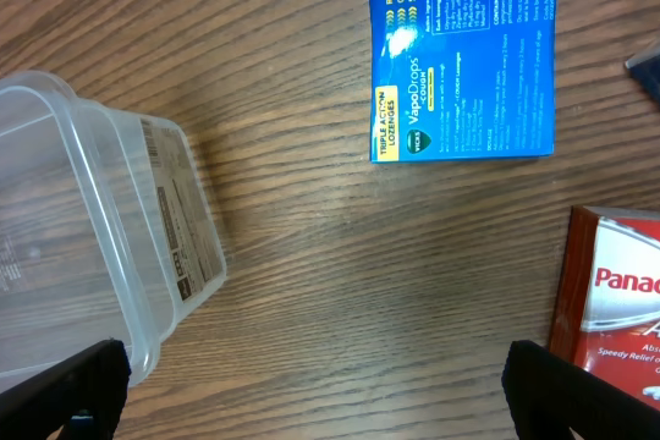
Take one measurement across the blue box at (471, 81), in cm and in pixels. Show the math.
Actual size ≈ 7.6 cm
Endpoints: (373, 81), (553, 81)
Size in pixels = 553 - 373 = 180 px
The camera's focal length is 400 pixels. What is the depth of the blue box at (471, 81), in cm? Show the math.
Depth = focal length * actual size / size in pixels = 400 * 7.6 / 180 = 16.9 cm
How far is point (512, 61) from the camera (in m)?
0.169
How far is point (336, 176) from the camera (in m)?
0.228
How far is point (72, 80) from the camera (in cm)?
26.0
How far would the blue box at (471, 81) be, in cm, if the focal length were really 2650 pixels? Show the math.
Depth = focal length * actual size / size in pixels = 2650 * 7.6 / 180 = 111.9 cm
